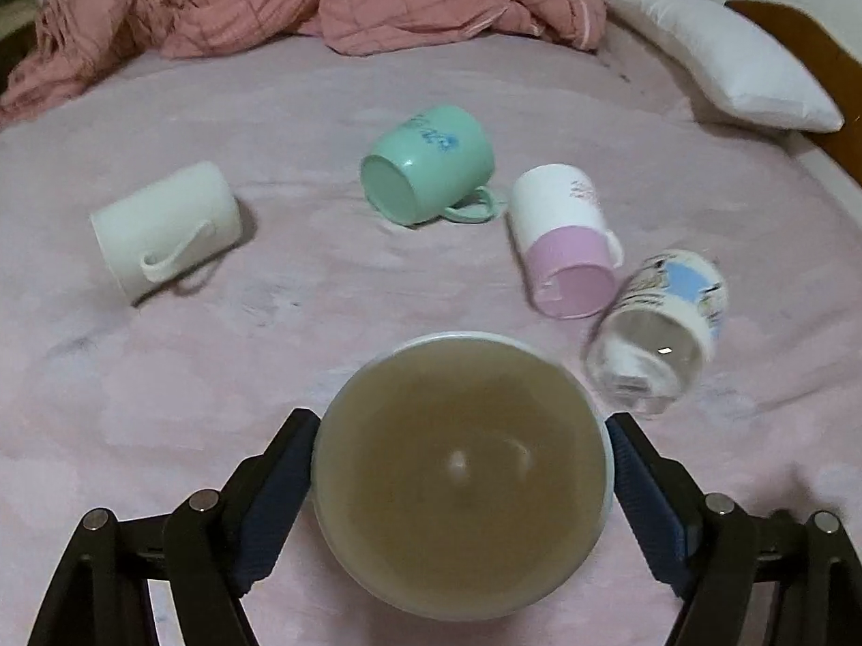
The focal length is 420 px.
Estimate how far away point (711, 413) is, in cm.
25.8
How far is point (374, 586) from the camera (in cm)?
8.7
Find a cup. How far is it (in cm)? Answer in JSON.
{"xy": [432, 163], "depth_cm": 32.0}
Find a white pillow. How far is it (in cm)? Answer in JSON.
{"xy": [742, 68], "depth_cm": 56.7}
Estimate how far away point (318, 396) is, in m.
0.238
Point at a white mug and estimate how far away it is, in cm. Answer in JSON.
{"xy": [170, 225], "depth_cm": 24.1}
